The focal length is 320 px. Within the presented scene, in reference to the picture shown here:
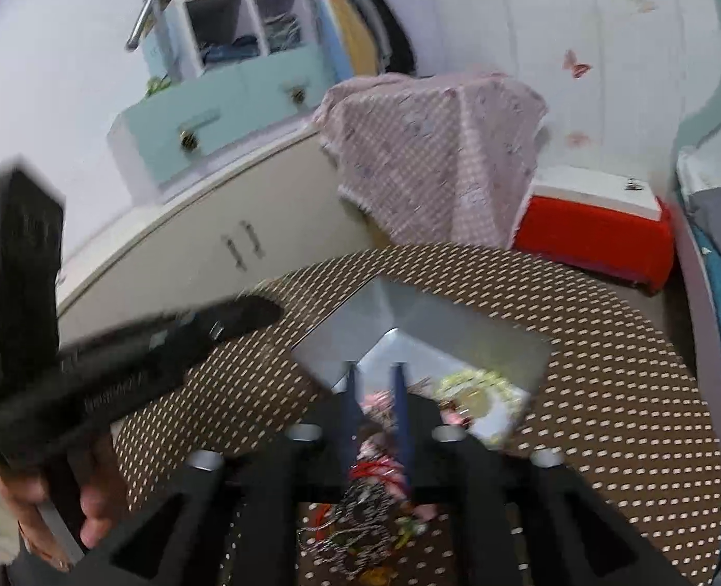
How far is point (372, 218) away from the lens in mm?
1158

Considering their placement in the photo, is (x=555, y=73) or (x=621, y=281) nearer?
(x=555, y=73)

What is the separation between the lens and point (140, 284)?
0.616m

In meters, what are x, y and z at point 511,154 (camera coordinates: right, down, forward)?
(0.525, -0.489, 0.962)

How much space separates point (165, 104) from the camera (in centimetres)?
60.2

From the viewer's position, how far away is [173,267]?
2.219 ft

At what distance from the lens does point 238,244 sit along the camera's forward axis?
2.650 ft

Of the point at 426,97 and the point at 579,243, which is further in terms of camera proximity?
the point at 579,243

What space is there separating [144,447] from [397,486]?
248mm

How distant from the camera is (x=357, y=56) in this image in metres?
0.933

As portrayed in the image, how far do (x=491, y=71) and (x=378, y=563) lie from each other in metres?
1.490

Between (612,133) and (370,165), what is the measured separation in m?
1.062

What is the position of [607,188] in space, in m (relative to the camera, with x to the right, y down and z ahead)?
(0.958, -0.411, 0.931)

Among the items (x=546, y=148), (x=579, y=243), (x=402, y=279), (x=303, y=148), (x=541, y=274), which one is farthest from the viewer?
(x=546, y=148)

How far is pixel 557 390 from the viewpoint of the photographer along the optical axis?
19.5 centimetres

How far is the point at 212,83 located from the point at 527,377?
3.138ft

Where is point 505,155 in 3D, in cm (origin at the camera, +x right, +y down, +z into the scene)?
(49.0, -47.1, 94.1)

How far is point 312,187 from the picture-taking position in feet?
3.137

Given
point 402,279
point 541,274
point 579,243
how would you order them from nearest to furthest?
point 541,274
point 402,279
point 579,243

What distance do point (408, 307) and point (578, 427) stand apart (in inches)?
6.15

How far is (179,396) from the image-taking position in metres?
0.281

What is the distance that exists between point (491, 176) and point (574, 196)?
48.7cm

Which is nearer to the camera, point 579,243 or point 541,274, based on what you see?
point 541,274
